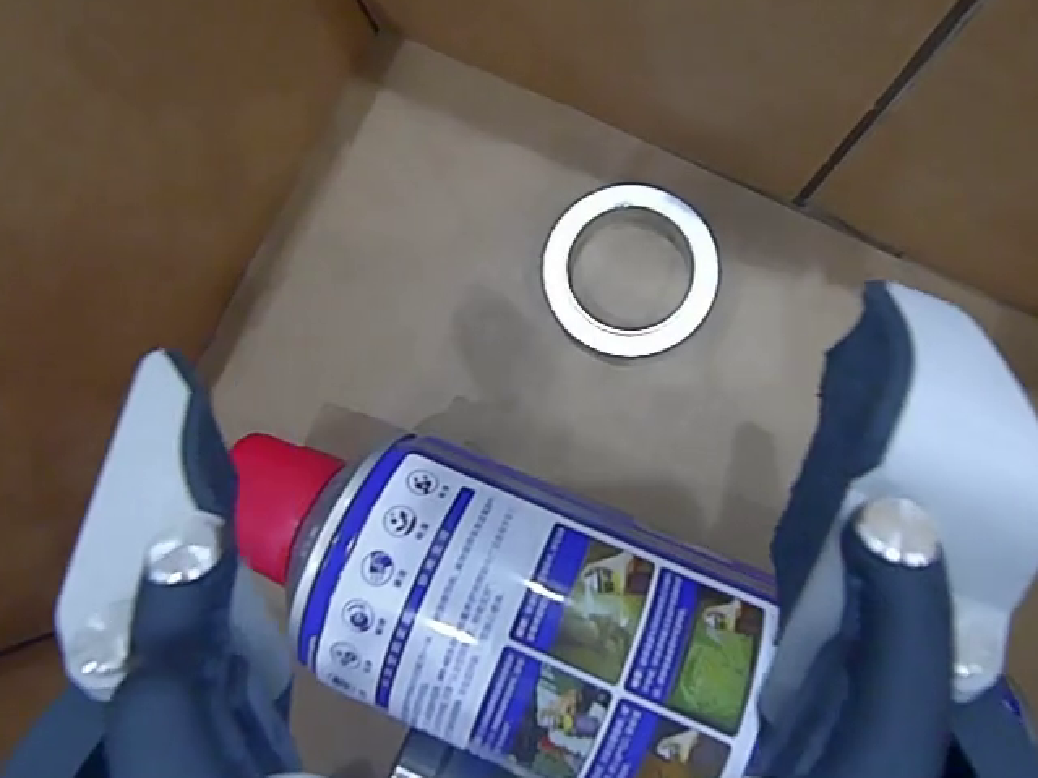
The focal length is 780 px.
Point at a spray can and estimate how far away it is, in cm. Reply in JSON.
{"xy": [501, 613], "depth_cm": 16.1}
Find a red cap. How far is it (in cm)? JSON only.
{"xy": [286, 477], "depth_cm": 19.0}
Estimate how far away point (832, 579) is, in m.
0.082
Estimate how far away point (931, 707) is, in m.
0.068
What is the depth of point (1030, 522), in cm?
7.8
